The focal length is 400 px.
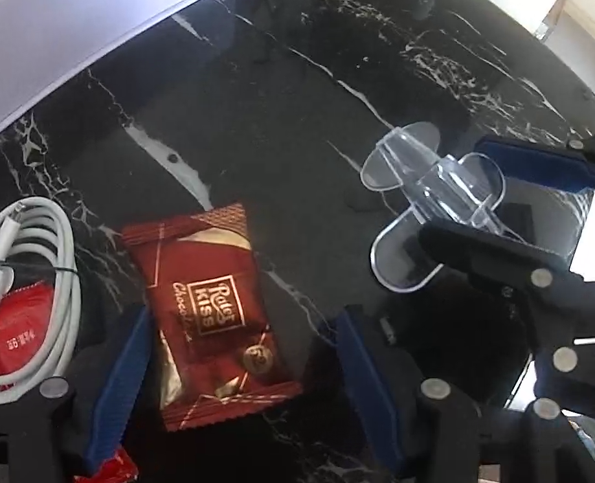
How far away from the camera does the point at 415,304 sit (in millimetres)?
143

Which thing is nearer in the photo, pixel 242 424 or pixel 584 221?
pixel 242 424

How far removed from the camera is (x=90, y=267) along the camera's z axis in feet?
0.408

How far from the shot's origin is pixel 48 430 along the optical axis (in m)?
0.059

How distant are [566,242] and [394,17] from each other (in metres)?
0.157

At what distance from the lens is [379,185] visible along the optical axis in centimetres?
15.5

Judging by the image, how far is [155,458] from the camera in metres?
0.108

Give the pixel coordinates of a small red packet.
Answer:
(105,476)

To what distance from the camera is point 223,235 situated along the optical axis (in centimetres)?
13.0

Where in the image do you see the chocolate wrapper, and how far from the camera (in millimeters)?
[211,316], 117 millimeters

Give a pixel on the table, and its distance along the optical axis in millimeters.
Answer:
(260, 123), 157 millimeters

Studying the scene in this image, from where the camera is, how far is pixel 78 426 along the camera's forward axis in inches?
2.58

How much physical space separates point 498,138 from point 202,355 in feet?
0.489

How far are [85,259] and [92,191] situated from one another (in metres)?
0.027

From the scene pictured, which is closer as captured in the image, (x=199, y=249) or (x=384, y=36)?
(x=199, y=249)

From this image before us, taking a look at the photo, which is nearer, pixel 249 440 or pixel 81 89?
pixel 249 440

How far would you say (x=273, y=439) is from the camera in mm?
118

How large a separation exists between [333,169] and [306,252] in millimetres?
37

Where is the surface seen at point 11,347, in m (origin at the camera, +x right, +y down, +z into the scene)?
(-0.091, 0.037, 0.102)

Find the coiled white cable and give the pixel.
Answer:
[8,297]

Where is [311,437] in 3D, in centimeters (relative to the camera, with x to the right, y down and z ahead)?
(0.6, 6.5, 12.0)
